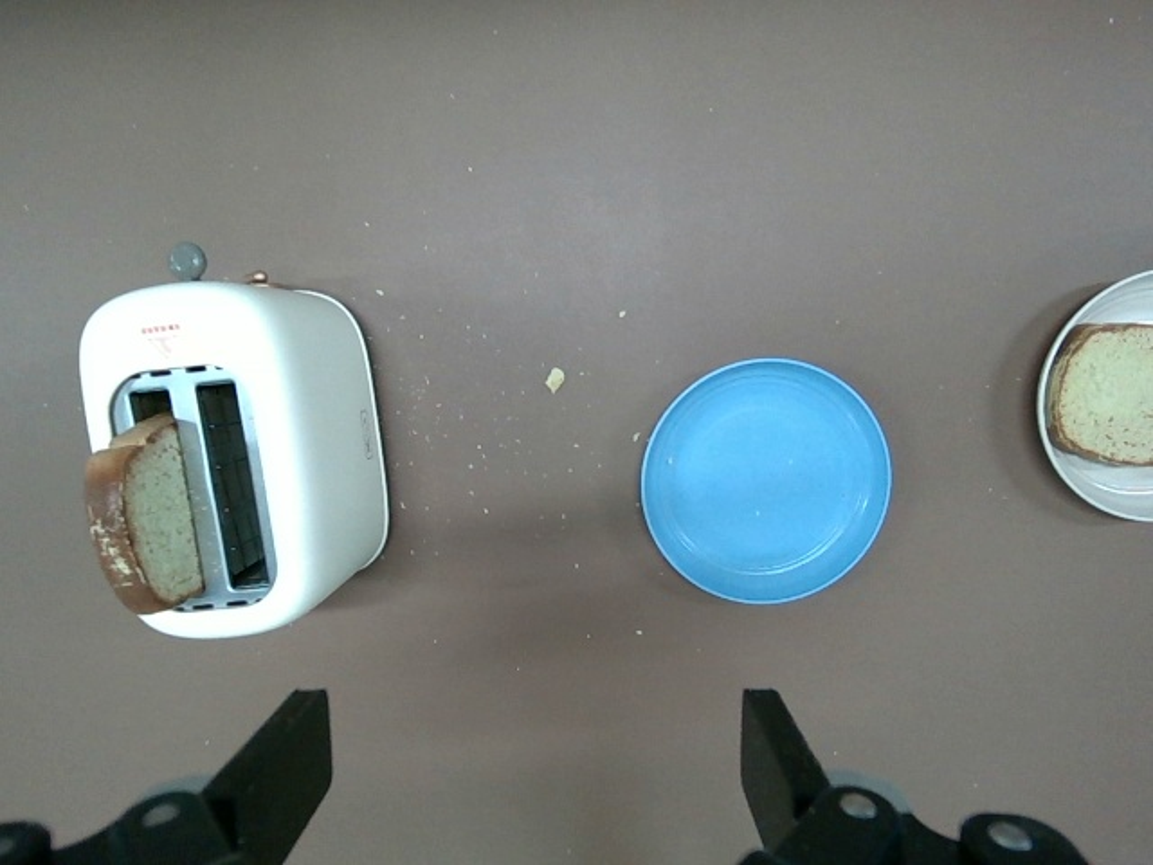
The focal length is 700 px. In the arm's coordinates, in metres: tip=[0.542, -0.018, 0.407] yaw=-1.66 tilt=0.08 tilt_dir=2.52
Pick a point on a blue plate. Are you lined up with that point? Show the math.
Blue plate: at (766, 473)
Going straight down, the gripper lands at: (589, 437)
Offset right in the image ≈ 0.143 m
Offset up in the image ≈ -0.031 m
Image right, in the arm's axes = (cos(yaw), sin(yaw)) = (cos(-1.66), sin(-1.66)) = (-0.089, -0.996)
Image up, in the arm's axes = (-sin(yaw), cos(yaw)) = (0.996, -0.089)
Move = offset right × image right + offset up × image up = 0.143 × (-0.089, -0.996) + (-0.031) × (0.996, -0.089) = (-0.044, -0.140) m
Target = tip + move = (0.542, -0.018) + (-0.044, -0.140) = (0.498, -0.158) m
Distance to move = √((-0.044)² + (-0.140)²) = 0.147 m
Lined up (within 0.02 m)? 0.147 ≥ 0.02, so no
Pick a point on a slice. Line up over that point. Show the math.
Slice: at (141, 530)
Going straight down, the gripper lands at: (589, 437)
Offset right in the image ≈ -0.238 m
Offset up in the image ≈ -0.014 m
Image right, in the arm's axes = (cos(yaw), sin(yaw)) = (cos(-1.66), sin(-1.66)) = (-0.089, -0.996)
Image up, in the arm's axes = (-sin(yaw), cos(yaw)) = (0.996, -0.089)
Move = offset right × image right + offset up × image up = -0.238 × (-0.089, -0.996) + (-0.014) × (0.996, -0.089) = (0.007, 0.238) m
Target = tip + move = (0.542, -0.018) + (0.007, 0.238) = (0.549, 0.220) m
Distance to move = √(0.007² + 0.238²) = 0.238 m
Lined up already (within 0.02 m)? 0.238 ≥ 0.02, so no
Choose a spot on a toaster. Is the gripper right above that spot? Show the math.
Toaster: at (258, 368)
Going straight down, the gripper lands at: (589, 437)
Offset right in the image ≈ -0.191 m
Offset up in the image ≈ 0.069 m
Image right, in the arm's axes = (cos(yaw), sin(yaw)) = (cos(-1.66), sin(-1.66)) = (-0.089, -0.996)
Image up, in the arm's axes = (-sin(yaw), cos(yaw)) = (0.996, -0.089)
Move = offset right × image right + offset up × image up = -0.191 × (-0.089, -0.996) + 0.069 × (0.996, -0.089) = (0.086, 0.184) m
Target = tip + move = (0.542, -0.018) + (0.086, 0.184) = (0.628, 0.166) m
Distance to move = √(0.086² + 0.184²) = 0.203 m
Lined up (within 0.02 m)? 0.203 ≥ 0.02, so no
